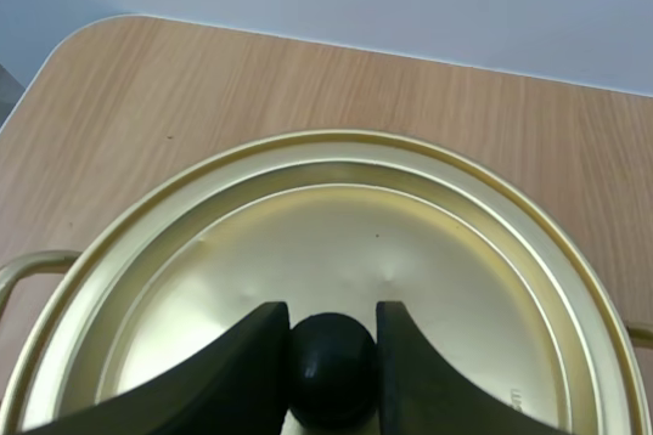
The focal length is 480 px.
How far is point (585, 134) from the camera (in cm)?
27.6
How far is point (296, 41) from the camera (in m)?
0.295
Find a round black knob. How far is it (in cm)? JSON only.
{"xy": [331, 367], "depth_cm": 11.2}
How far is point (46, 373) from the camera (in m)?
0.137
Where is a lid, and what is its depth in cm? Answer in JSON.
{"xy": [490, 300], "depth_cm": 15.3}
